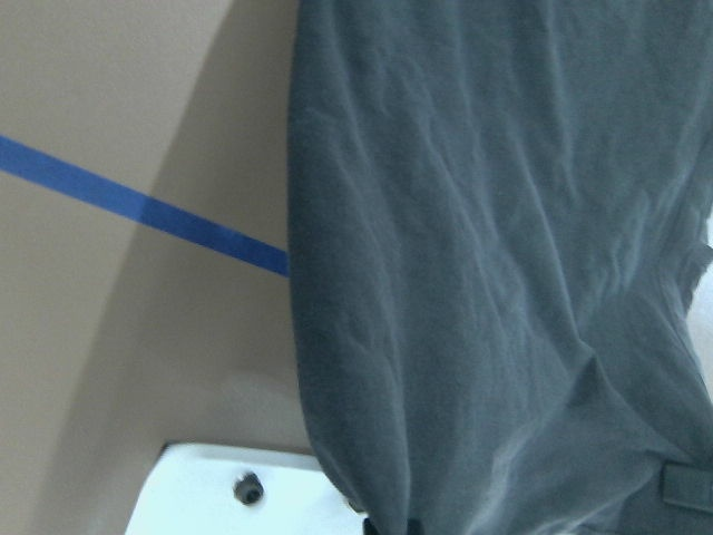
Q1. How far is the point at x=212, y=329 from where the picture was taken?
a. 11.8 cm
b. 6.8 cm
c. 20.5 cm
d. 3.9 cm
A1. c

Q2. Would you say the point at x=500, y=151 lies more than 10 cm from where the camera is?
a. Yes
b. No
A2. a

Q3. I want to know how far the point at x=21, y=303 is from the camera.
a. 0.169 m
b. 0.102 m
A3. a

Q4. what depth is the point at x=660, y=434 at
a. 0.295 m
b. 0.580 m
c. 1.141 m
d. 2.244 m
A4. a

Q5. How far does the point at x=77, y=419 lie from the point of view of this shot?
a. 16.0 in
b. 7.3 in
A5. b

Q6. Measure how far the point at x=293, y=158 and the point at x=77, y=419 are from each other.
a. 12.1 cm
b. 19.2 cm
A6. a

